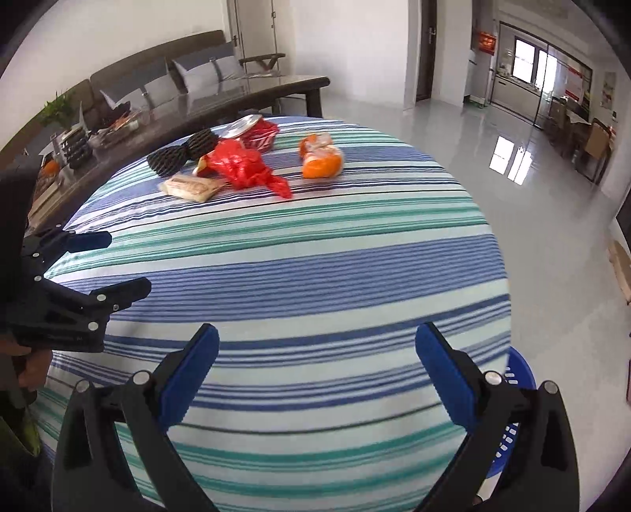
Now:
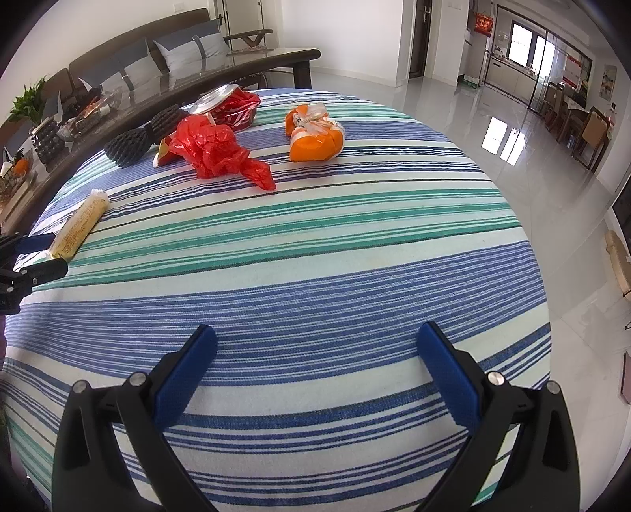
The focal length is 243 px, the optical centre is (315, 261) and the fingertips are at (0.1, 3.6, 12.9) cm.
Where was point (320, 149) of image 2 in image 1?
[325, 170]
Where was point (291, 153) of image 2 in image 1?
[303, 172]
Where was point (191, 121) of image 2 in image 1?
[227, 144]
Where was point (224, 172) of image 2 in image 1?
[253, 184]
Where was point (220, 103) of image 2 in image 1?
[247, 130]
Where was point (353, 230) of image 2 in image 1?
[348, 225]
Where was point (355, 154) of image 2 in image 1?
[352, 173]
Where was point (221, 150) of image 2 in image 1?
[252, 168]
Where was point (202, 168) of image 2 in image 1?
[237, 181]
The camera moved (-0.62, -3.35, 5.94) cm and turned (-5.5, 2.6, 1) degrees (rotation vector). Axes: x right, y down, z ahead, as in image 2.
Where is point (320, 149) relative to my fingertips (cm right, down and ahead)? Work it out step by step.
Match in image 1: (325, 170)
Lens distortion: small
Corrected for the turn = (325, 170) rotated by (5.5, -2.6, -1) degrees = (312, 142)
Shift in x = 312 - 320 = -8 px, too small to triangulate
Estimated depth ≈ 16.3 cm
Right of the camera ≈ 0.4 cm
Down from the camera ≈ -8.1 cm
From the fingertips = (right, down, depth) - fingertips = (0.4, -8.1, 16.3) - (0.1, 3.6, 12.9) = (0.3, -11.7, 3.4) cm
If I closed now, would that point be between the fingertips? no
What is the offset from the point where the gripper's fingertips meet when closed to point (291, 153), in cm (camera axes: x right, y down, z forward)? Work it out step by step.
Match in image 1: (303, 172)
Lens distortion: too large to triangulate
Estimated depth ≈ 17.3 cm
Right of the camera ≈ -1.9 cm
Down from the camera ≈ -8.3 cm
From the fingertips = (right, down, depth) - fingertips = (-1.9, -8.3, 17.3) - (0.1, 3.6, 12.9) = (-2.0, -11.9, 4.4) cm
If I closed now, would that point be between the fingertips? no
